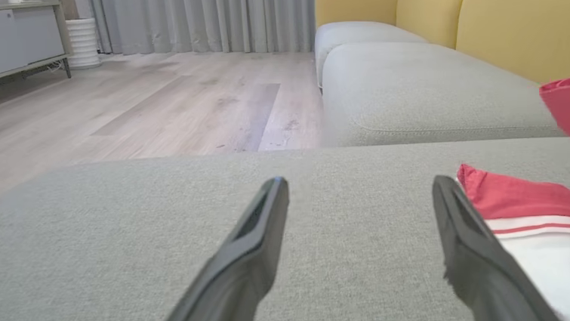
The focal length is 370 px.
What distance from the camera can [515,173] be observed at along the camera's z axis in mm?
349

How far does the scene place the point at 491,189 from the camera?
0.280 meters

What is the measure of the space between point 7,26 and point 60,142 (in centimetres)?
106.1

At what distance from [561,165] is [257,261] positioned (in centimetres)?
41.9

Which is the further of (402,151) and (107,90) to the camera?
(107,90)

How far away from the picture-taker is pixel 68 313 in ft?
0.839

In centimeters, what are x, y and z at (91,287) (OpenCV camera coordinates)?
(-12.9, 8.6, 27.5)

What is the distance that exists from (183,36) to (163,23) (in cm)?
19.9

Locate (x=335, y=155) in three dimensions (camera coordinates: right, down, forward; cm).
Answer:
(6.3, -0.7, 45.2)

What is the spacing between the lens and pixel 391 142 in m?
0.639

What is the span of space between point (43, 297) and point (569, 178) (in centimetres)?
45.9

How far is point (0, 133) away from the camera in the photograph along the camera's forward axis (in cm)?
178.0

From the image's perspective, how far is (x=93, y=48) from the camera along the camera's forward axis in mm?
3081

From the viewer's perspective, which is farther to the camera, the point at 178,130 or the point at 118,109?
the point at 118,109

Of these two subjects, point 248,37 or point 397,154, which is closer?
point 397,154

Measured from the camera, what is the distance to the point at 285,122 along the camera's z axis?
170.5cm

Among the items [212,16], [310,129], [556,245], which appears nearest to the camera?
[556,245]

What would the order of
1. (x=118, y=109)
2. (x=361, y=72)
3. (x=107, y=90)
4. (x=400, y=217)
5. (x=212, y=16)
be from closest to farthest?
(x=400, y=217), (x=361, y=72), (x=118, y=109), (x=107, y=90), (x=212, y=16)

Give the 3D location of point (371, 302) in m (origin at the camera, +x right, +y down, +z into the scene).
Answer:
(0.055, 0.090, 0.228)

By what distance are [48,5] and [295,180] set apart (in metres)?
2.783

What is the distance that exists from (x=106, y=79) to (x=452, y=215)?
2953 millimetres

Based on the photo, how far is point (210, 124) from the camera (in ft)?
5.691

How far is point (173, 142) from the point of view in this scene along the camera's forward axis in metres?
1.565
